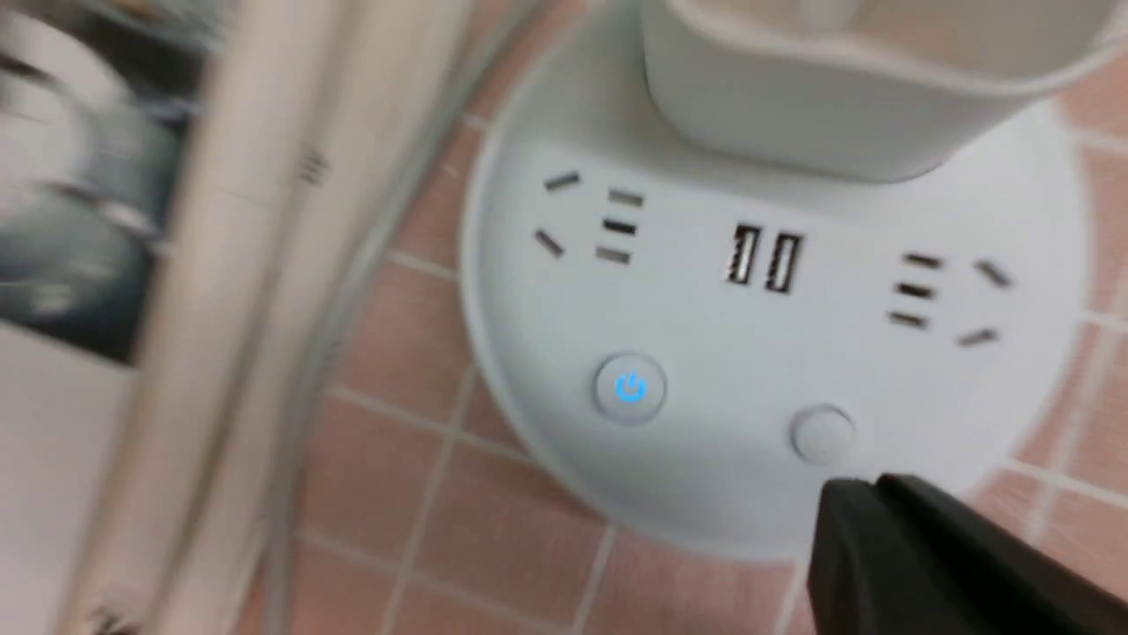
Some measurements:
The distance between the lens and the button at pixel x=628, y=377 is 169 millimetres.
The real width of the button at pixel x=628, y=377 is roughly 15 millimetres.
